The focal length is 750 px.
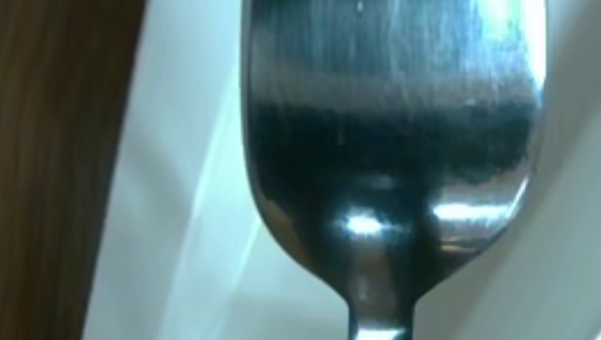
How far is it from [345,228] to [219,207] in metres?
0.11

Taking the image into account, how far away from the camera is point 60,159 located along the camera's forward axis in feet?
0.80

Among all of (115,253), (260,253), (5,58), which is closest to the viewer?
(115,253)

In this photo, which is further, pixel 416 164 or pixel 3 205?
pixel 3 205

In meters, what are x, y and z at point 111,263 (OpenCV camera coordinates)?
(-0.046, 0.023, 0.191)

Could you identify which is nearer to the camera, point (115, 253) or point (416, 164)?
point (416, 164)

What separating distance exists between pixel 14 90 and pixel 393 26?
18.0 centimetres

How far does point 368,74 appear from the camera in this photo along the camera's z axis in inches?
3.09

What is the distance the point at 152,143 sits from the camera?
16.6cm

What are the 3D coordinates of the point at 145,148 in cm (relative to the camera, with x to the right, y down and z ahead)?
(-3.3, -0.5, 16.7)

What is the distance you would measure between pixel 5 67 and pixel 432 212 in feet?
0.59

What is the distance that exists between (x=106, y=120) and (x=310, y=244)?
15.7cm

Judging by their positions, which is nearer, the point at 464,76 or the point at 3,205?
the point at 464,76

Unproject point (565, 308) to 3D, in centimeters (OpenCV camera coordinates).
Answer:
(6.6, 3.5, 18.3)

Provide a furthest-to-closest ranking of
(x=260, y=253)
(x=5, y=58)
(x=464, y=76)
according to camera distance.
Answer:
(x=260, y=253)
(x=5, y=58)
(x=464, y=76)

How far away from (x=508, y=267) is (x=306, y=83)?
0.489 feet

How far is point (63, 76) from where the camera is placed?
0.22 metres

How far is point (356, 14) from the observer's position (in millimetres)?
77

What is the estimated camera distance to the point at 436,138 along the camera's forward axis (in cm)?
8.0

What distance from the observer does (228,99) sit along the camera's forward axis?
157 millimetres

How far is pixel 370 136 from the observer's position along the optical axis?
8.0 centimetres

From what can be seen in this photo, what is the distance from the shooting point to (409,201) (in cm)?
8.2

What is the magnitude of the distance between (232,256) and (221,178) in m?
0.07
